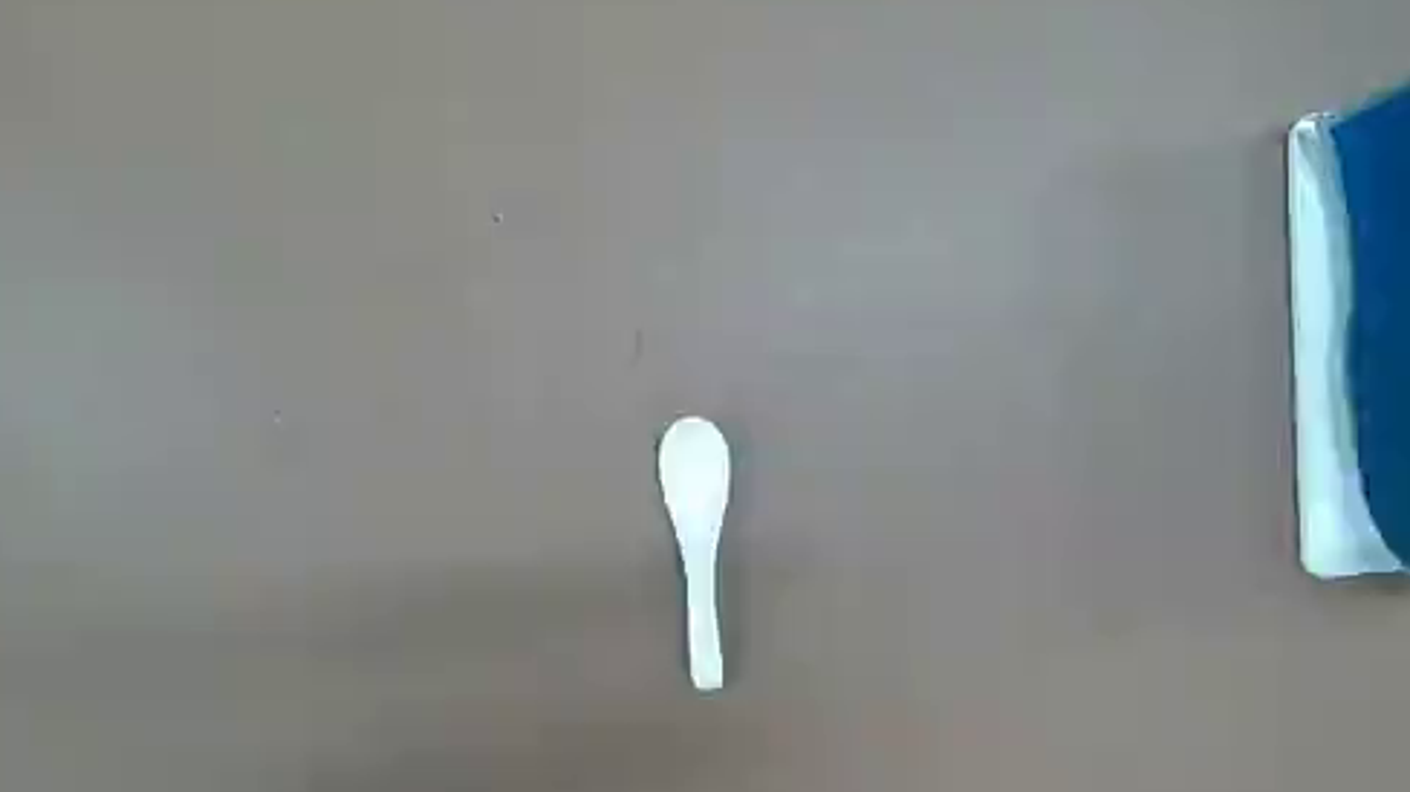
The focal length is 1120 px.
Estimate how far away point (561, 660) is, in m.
0.61
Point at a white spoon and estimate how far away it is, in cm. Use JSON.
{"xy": [694, 458], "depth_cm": 58.8}
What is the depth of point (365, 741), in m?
0.62
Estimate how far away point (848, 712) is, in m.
0.62
